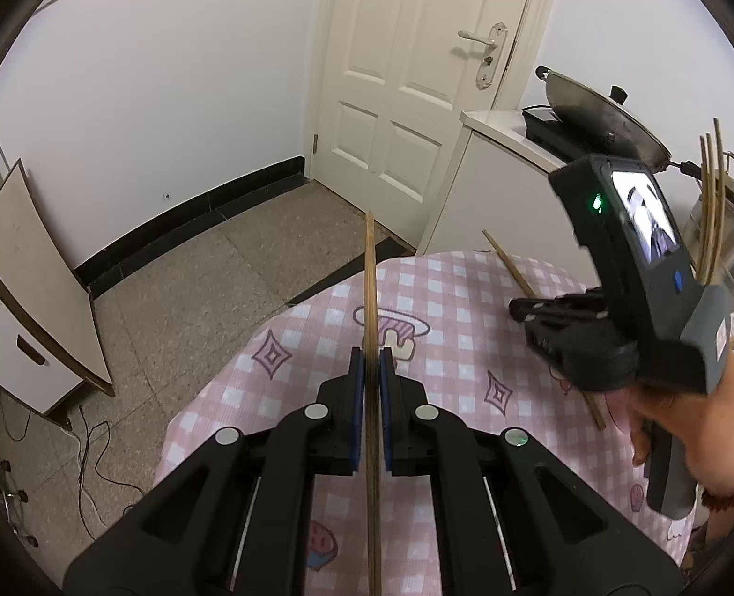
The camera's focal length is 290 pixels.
What's the camera depth reading for the white counter at pixel column 501, row 121? Reply in plain English.
Judging by eye, the white counter at pixel column 501, row 121 is 16.3 in from the camera.
Estimate depth: the wooden chopstick at pixel column 370, row 286. Reply in plain English.
In camera coordinates, the wooden chopstick at pixel column 370, row 286 has a depth of 5.8 in.
How far apart, point to point, are the pink checked table at pixel column 463, row 300 and the white counter at pixel column 501, row 121? Reply in plain English.
In the real scene, the pink checked table at pixel column 463, row 300 and the white counter at pixel column 501, row 121 are separated by 15.9 in, point to point.
Depth estimate for the white door at pixel column 407, row 89, please. Reply in plain English.
The camera sees the white door at pixel column 407, row 89 at a depth of 34.4 in.
